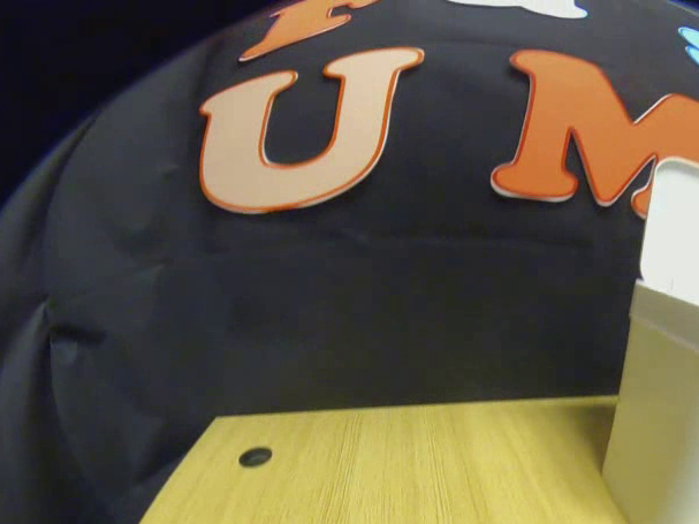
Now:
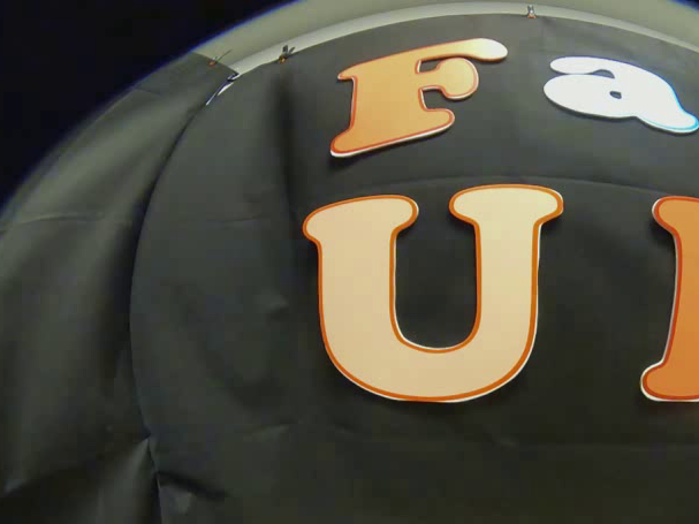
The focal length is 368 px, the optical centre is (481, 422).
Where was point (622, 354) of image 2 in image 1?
[475, 159]
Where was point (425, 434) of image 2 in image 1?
[283, 247]
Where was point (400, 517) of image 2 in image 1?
[266, 339]
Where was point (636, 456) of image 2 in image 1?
[492, 258]
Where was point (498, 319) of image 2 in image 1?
[351, 135]
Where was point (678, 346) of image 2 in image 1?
[530, 151]
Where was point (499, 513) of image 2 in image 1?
[358, 322]
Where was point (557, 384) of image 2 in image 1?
[406, 187]
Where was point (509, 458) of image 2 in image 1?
[362, 262]
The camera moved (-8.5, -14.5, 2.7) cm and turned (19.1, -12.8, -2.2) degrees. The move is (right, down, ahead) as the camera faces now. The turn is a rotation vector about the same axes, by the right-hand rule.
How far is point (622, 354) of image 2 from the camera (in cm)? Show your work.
In image 1: (475, 159)
Lens distortion: too large to triangulate
Estimated depth ≈ 43.1 cm
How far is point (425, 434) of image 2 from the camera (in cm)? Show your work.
In image 1: (283, 247)
Lens distortion: too large to triangulate
Estimated depth ≈ 48.8 cm
